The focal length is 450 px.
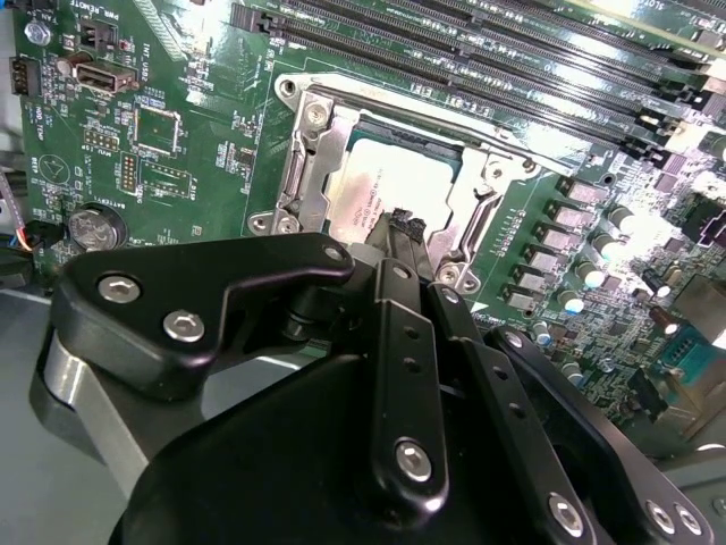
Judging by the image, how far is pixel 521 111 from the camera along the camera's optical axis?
15.9cm

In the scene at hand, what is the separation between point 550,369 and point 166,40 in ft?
0.53

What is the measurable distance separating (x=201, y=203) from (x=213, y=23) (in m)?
0.07

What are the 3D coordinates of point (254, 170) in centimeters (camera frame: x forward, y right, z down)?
(17.6, -4.2, -3.9)

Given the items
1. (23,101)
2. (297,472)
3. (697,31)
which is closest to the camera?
(297,472)

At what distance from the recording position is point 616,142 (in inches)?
6.38

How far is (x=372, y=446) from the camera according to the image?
0.06m

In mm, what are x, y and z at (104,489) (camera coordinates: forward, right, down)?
(145, -84, 72)

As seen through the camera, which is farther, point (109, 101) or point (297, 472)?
point (109, 101)

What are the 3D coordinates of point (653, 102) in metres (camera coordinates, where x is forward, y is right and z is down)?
(0.154, 0.101, -0.058)

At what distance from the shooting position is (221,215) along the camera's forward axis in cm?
18.6

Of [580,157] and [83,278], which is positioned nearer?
[83,278]

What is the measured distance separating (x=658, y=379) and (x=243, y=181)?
211 mm

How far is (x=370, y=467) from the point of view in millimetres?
61

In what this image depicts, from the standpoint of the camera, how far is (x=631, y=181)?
0.17m

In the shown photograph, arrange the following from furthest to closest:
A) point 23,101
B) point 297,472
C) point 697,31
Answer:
point 23,101
point 697,31
point 297,472

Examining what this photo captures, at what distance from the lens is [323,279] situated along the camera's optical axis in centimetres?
10.6

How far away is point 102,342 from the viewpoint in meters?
0.07

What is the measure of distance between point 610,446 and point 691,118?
0.12 m

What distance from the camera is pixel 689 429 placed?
20.0cm

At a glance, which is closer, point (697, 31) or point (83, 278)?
point (83, 278)

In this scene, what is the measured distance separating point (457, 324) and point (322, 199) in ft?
0.27

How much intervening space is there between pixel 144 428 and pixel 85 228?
0.15m
